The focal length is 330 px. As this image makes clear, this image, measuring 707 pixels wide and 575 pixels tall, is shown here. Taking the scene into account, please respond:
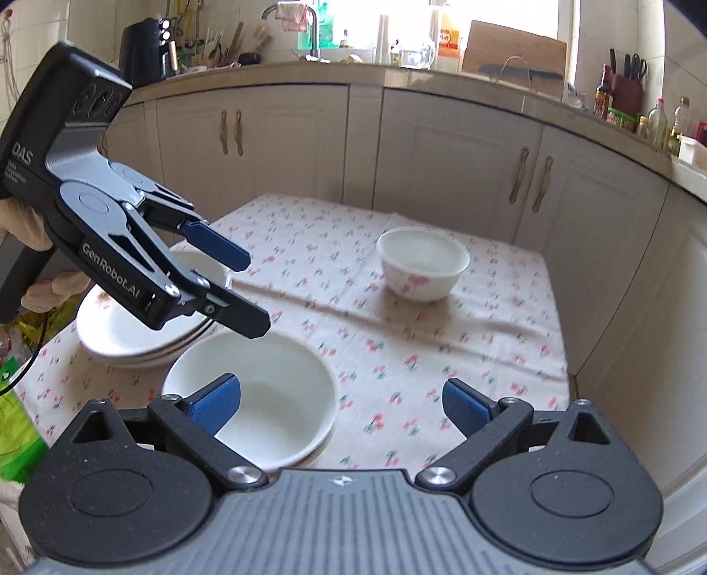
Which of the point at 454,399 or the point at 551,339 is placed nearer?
the point at 454,399

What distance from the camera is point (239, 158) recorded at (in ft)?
3.001

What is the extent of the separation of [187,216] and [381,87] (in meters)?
0.661

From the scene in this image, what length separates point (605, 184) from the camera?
550 mm

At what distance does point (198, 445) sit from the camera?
63mm

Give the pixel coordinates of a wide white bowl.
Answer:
[264, 389]

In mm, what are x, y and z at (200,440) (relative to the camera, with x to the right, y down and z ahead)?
(-32, 31, 65)

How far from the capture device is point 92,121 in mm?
123

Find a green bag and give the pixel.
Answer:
[17,419]

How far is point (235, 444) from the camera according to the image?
22.5 centimetres

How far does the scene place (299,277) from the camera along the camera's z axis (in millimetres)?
418

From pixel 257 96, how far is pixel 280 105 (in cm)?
8.2

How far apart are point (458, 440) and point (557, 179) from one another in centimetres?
67.7

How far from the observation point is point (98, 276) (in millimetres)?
107

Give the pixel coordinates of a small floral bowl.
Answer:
(421, 262)

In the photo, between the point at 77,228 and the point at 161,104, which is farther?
the point at 161,104

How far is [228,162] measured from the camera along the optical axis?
3.082 feet

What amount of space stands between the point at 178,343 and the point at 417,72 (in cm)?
68.3

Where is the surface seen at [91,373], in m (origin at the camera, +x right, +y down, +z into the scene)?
(-0.264, 0.074, 0.265)

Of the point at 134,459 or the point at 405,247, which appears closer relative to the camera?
the point at 134,459
